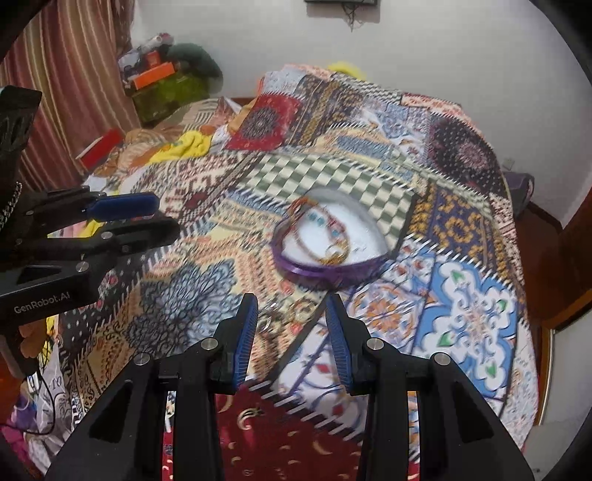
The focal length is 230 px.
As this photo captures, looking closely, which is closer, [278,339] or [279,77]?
[278,339]

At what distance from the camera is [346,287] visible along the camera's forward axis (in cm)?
19.5

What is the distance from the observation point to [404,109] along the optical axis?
0.543 meters

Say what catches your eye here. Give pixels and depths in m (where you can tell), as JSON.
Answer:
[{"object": "strands", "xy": [326, 241]}, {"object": "box", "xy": [329, 270], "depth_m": 0.173}]

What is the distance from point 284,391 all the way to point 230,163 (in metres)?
0.294

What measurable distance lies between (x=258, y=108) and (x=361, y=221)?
527 millimetres

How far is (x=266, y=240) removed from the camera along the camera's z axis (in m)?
0.223

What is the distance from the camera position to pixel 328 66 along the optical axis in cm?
106.0

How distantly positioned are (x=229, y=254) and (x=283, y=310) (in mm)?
75

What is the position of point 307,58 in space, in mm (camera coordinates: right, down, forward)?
(113, -1145, 1054)

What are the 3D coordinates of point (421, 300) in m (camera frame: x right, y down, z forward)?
(0.121, 0.051, 0.178)

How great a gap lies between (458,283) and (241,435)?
0.231 metres

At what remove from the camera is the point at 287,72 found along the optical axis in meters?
0.544

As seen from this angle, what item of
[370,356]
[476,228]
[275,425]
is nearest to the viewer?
[370,356]

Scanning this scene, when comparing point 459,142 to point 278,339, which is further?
point 459,142

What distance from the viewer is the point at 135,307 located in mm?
185

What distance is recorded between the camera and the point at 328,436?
0.102 metres

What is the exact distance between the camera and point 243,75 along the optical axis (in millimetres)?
1288
